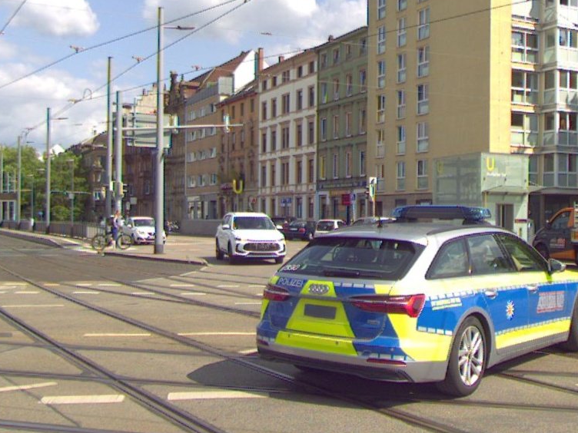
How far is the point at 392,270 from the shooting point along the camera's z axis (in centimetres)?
574

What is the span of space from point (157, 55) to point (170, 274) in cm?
1289

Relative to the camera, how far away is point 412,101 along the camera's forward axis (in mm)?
56619

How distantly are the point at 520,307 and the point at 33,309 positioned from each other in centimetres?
756

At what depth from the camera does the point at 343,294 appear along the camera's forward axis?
5907 millimetres

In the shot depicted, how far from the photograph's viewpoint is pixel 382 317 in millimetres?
5775

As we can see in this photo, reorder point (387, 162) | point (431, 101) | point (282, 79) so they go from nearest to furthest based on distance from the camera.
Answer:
point (431, 101)
point (387, 162)
point (282, 79)

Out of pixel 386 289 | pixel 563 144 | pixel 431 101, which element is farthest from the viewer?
pixel 431 101

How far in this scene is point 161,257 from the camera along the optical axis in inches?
1010

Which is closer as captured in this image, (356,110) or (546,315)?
(546,315)

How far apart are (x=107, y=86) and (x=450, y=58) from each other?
25.1m

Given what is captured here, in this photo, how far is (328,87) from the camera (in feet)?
226

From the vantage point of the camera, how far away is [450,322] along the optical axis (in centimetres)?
656

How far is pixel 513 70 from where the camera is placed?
53.3m

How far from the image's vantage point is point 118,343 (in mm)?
8941

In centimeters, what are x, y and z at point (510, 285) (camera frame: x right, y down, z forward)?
(214, 64, 719)

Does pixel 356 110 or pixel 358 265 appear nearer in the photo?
pixel 358 265

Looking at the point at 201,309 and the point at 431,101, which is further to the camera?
the point at 431,101

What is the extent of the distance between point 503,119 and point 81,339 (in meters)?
44.5

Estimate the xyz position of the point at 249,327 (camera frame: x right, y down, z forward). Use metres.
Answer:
(-0.32, 0.88, 6.26)

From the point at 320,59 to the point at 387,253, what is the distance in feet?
218

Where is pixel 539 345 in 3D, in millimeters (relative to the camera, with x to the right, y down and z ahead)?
(2874, 1415, 8522)

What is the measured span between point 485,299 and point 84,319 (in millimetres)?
6221
